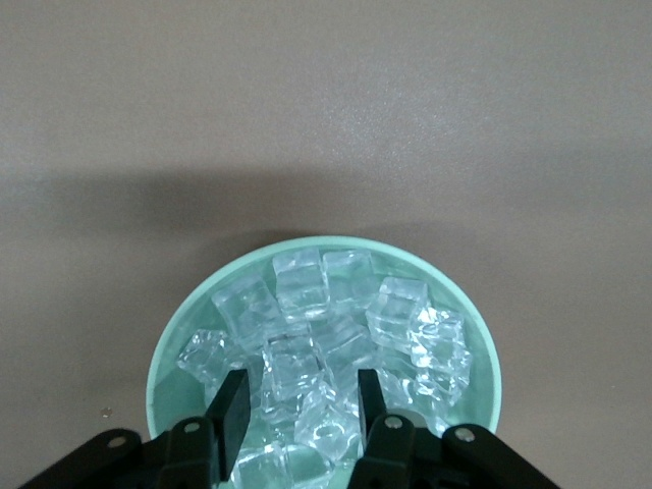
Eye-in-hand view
<question>Which way to the ice cube at (351, 279) from the tool tip, left or right?</question>
<answer>Right</answer>
<question>What distance separates the ice cube at (351, 279) from the camera? (in metres)</question>
<answer>0.16 m</answer>
